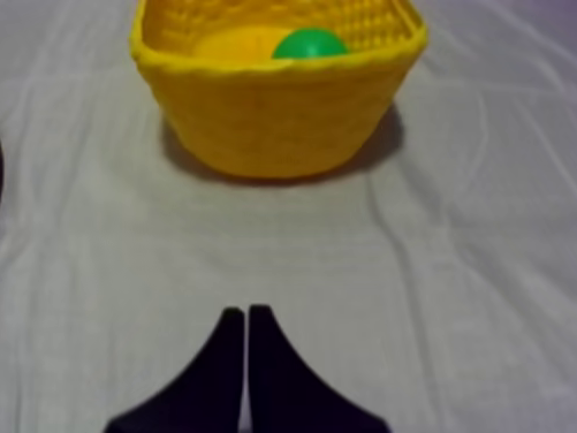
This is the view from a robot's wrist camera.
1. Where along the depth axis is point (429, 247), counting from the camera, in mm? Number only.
289
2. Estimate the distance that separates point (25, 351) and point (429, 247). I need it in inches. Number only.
10.5
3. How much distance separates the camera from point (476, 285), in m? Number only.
0.273
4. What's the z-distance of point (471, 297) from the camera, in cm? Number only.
26.8
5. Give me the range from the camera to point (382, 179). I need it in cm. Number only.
32.0
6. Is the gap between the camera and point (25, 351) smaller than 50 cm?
yes
